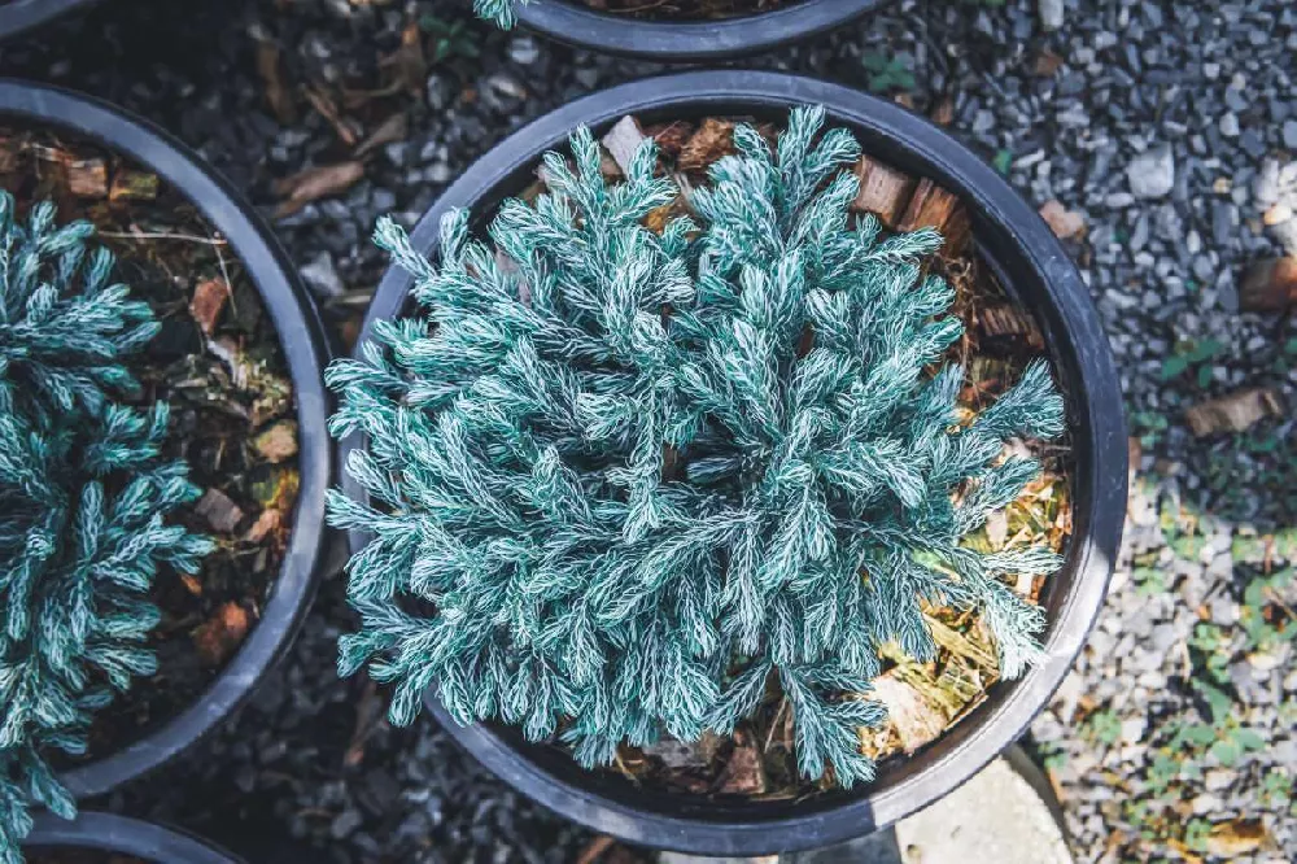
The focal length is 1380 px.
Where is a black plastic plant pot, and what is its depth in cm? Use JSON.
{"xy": [1084, 415], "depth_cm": 48.9}
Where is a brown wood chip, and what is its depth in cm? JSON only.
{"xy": [1234, 411], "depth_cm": 61.9}
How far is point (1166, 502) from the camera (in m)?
0.628
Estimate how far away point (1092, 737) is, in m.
0.627
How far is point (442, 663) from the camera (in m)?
0.443
